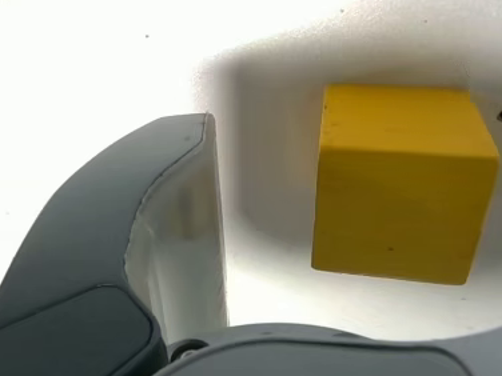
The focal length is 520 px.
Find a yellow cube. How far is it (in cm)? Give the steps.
Position in the image: (403, 184)
Opposite edges: (316, 173), (493, 191)
Span in pixels = √((493 − 316)² + (191 − 173)²) = 178 px
Real span ≈ 3.9 cm
Distance = focal length × real span / span in pixels = 520 × 3.9 / 178 = 11.4 cm
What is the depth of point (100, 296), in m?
0.074
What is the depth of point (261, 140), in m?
0.172
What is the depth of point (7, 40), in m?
0.174
